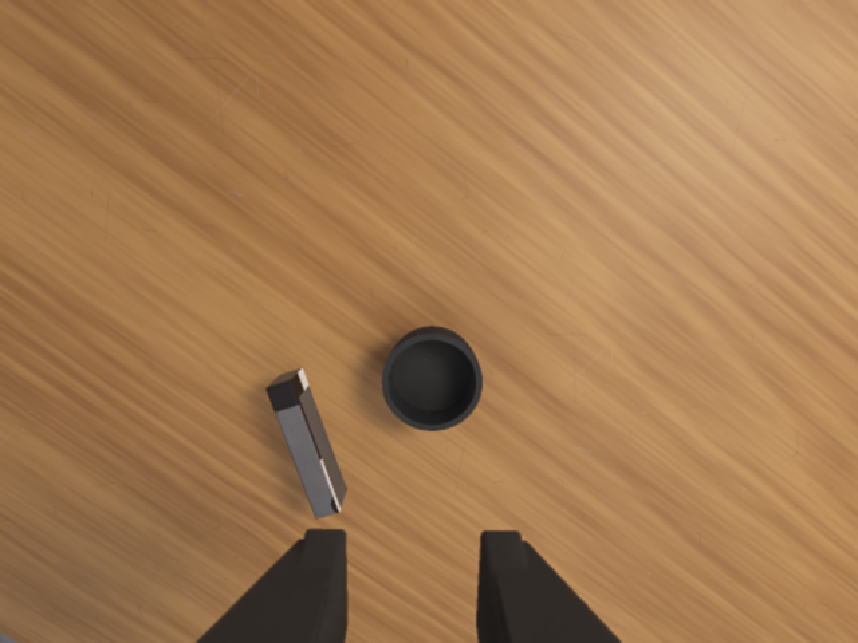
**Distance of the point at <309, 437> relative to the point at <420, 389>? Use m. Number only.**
0.043

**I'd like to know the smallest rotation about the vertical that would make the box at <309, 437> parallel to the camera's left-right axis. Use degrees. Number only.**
72

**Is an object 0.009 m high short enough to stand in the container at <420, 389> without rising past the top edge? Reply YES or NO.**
YES

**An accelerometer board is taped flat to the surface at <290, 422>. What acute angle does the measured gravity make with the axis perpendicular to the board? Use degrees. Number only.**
0

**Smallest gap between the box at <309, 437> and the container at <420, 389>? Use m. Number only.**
0.029

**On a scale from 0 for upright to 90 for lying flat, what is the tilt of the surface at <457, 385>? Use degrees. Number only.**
90

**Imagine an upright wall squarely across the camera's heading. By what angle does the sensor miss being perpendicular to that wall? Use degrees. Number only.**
9

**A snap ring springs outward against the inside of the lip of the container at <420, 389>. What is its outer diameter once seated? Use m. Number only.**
0.030

